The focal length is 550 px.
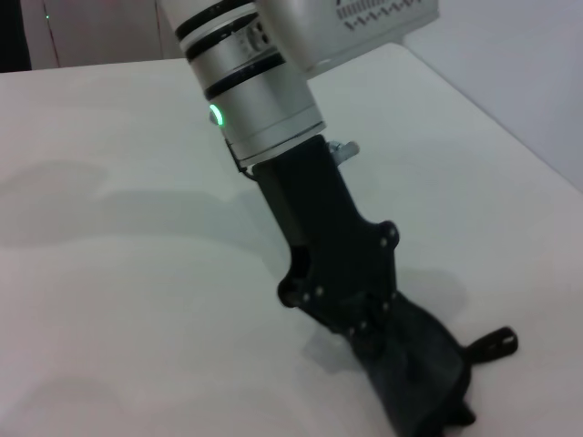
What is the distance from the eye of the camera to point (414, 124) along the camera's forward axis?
2.091ft

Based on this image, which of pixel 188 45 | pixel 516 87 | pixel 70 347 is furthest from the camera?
pixel 516 87

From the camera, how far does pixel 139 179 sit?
520 mm

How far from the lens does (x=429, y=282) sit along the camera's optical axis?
17.31 inches

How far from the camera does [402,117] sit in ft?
2.124

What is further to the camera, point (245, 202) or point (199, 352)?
point (245, 202)

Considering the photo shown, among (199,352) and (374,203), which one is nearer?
(199,352)

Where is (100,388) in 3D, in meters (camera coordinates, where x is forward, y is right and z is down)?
(0.348, -0.123, 0.105)

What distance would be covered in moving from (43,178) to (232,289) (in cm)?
22.3

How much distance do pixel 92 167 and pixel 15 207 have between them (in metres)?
0.081

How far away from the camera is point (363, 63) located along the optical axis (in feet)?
2.484

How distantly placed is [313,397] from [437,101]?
450mm

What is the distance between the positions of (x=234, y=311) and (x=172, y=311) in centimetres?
4.4

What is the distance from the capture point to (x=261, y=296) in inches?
16.38

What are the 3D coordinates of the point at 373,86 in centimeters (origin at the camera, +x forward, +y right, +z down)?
(70.7, 9.7, -17.2)

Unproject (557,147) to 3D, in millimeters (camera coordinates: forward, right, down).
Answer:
(565, 264, -73)

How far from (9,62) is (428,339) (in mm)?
1159

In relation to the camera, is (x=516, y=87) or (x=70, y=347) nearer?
(x=70, y=347)

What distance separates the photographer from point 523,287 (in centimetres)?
44.3

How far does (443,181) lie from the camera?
0.551 meters

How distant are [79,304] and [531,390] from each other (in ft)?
1.040

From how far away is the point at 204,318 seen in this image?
396 mm

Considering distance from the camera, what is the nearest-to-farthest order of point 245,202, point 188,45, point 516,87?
point 188,45
point 245,202
point 516,87
